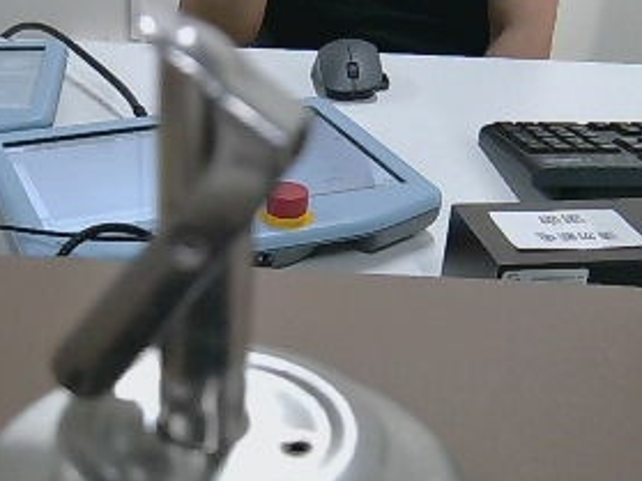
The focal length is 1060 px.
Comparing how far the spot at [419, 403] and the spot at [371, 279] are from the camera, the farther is the spot at [371, 279].
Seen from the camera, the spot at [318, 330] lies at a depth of 17.7 inches.
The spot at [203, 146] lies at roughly 6.3 inches from the camera.
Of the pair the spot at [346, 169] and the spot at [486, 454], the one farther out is the spot at [346, 169].
